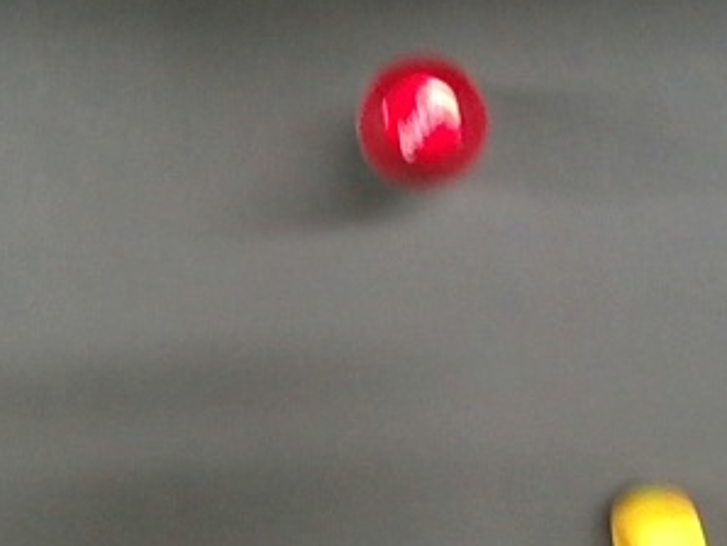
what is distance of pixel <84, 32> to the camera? About 48.1 cm.
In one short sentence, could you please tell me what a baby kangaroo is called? A baby kangaroo is called a joey.
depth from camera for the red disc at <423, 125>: About 30.8 cm.
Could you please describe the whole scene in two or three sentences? A shiny, round red object rests on a plain grey surface, with a bright highlight on top. Part of a yellow object with a rounded top shows at the bottom right edge, and the picture is rather blurry.
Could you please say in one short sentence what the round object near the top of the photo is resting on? It is resting on a plain grey surface.
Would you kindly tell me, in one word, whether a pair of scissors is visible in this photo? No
